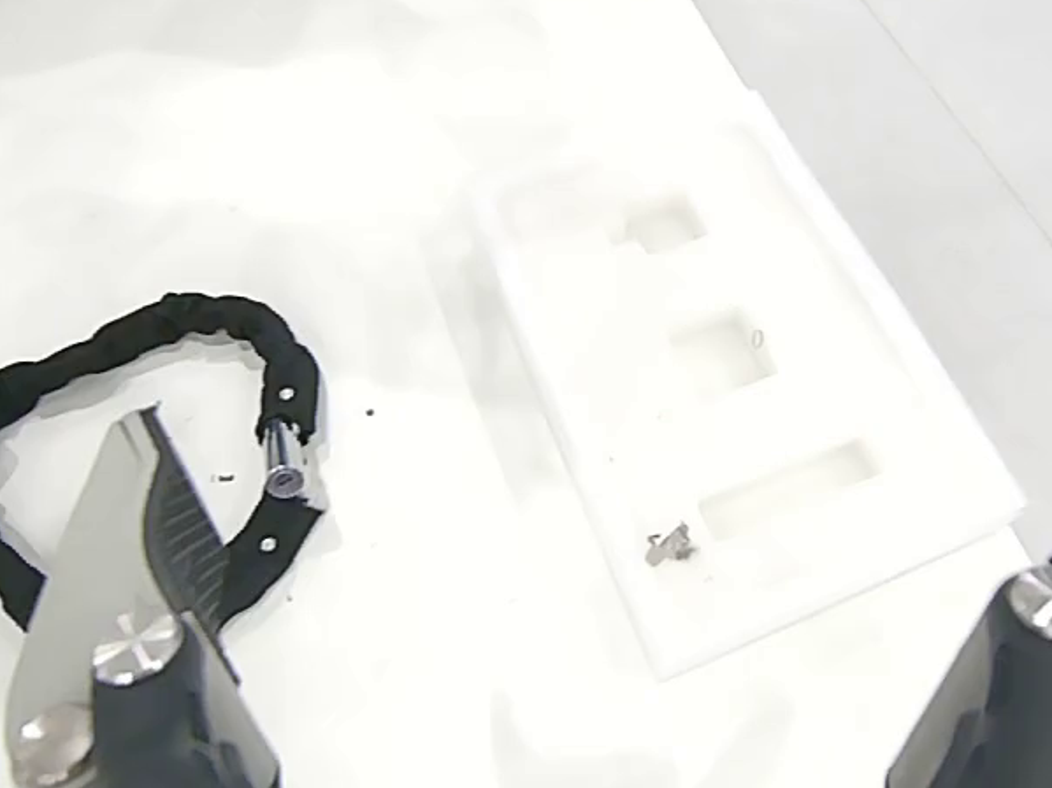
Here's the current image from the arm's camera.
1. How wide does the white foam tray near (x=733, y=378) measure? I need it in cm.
Maybe 20.4 cm.
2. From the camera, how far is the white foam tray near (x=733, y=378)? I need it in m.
Approximately 0.458 m.
